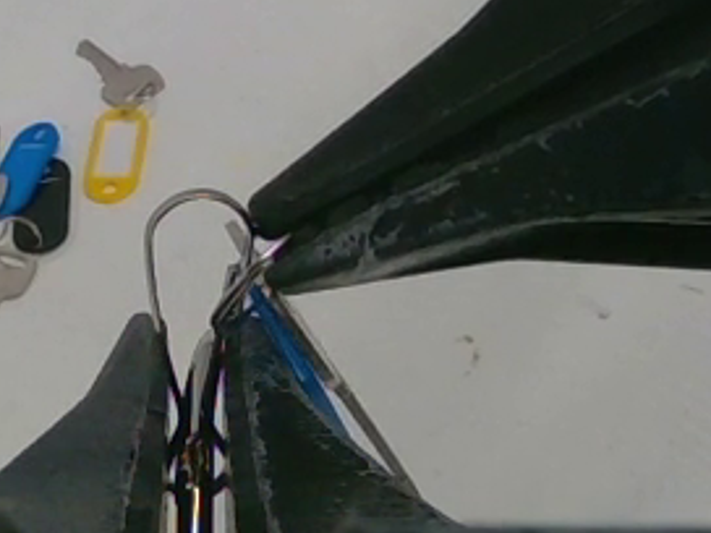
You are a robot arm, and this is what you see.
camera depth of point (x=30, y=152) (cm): 39.4
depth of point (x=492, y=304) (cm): 34.5
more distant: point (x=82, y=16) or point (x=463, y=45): point (x=82, y=16)
